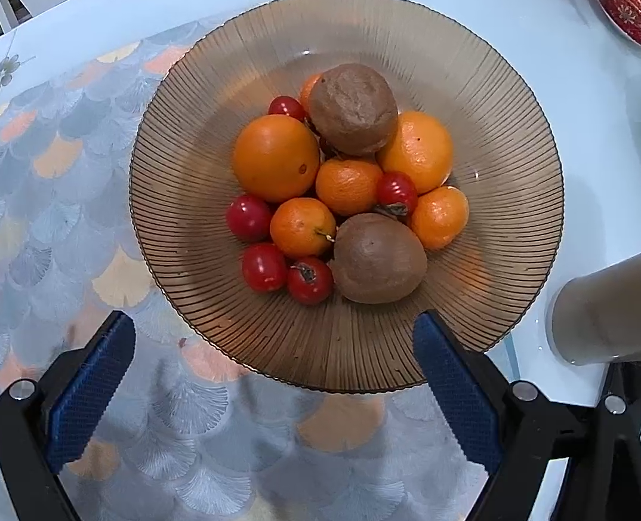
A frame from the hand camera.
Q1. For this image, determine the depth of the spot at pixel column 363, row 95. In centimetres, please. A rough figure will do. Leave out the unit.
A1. 20

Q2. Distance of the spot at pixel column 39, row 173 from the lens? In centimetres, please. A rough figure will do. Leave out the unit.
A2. 26

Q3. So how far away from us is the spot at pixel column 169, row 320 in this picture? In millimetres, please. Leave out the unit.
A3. 242

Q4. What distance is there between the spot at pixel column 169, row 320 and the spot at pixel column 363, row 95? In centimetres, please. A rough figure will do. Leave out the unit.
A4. 20

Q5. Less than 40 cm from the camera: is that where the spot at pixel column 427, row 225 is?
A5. yes

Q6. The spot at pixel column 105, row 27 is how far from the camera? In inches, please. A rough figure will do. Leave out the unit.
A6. 13

